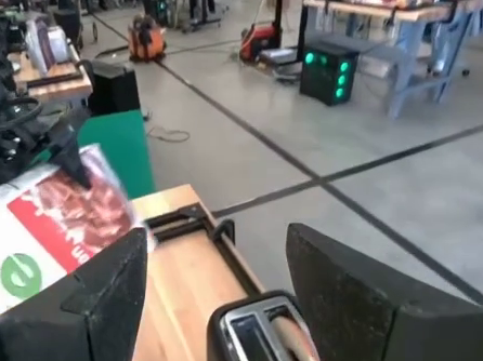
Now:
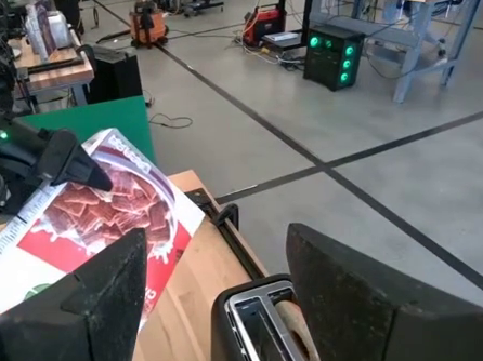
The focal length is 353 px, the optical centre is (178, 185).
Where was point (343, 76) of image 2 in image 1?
[339, 91]
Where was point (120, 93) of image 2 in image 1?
[118, 107]
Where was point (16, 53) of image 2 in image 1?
[16, 67]
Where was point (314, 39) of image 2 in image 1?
[310, 55]
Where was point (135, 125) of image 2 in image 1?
[133, 140]
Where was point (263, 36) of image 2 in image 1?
[260, 52]
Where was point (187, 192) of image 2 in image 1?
[184, 207]
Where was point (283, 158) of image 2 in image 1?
[279, 172]
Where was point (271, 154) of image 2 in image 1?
[267, 168]
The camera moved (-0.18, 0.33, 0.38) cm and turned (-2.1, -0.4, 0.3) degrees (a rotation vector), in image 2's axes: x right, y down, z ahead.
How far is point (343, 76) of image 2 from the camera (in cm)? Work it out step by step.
Same point in image 1: (339, 91)
Lens distortion: small
Corrected for the turn = (339, 91) rotated by (2.1, 0.4, -0.3) degrees = (343, 76)
Shift in x = 343 - 343 = 0 px, too small to triangulate
Depth by eye: about 326.7 cm
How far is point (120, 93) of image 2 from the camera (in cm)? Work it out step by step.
Same point in image 1: (118, 107)
Lens distortion: small
Corrected for the turn = (118, 107) rotated by (2.1, 0.4, -0.3) degrees = (120, 94)
Shift in y = 94 - 93 = 1 px, too small to triangulate
Depth by eye: about 292.2 cm
